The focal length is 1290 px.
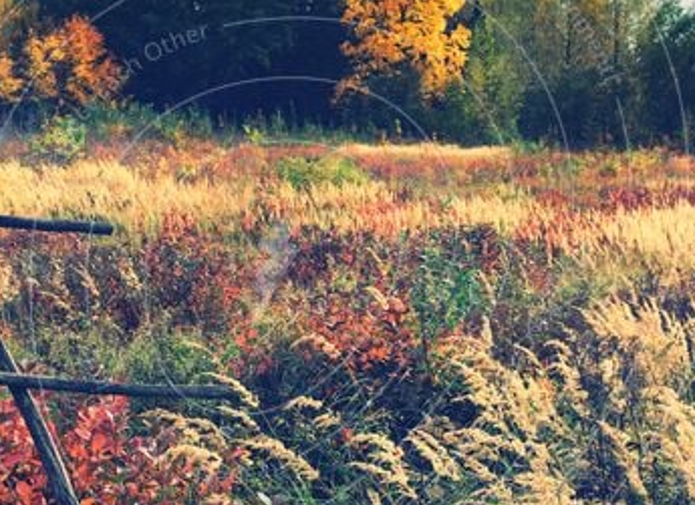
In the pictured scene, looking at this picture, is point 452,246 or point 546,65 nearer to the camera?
point 452,246

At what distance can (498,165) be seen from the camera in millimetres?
15171

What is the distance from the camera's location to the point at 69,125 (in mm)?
10827

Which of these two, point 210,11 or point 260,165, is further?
point 260,165

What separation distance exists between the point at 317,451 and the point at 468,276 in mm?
1902

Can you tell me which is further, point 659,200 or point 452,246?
point 659,200

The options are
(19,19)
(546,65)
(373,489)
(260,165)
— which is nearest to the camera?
(373,489)

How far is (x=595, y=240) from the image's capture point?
10064 mm

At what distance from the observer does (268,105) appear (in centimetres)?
1131

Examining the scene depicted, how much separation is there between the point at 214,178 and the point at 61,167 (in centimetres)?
186

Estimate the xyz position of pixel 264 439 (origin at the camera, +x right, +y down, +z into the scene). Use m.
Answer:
(-0.35, 0.78, 5.35)

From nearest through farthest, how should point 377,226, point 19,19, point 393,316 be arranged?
point 393,316 → point 19,19 → point 377,226

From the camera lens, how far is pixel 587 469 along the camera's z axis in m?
5.76

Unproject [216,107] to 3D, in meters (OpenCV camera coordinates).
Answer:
(-1.20, -1.33, 11.86)

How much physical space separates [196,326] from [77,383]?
131 inches

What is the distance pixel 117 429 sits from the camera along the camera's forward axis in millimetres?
5383

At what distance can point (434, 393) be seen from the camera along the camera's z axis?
6.88m

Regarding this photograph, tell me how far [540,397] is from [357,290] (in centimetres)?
246

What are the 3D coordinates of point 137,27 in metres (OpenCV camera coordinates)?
(-1.39, -1.49, 8.54)

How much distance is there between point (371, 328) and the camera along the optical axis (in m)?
7.09

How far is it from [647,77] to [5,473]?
43.0 feet

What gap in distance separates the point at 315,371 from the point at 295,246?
2.70 metres

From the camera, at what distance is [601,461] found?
5.70m
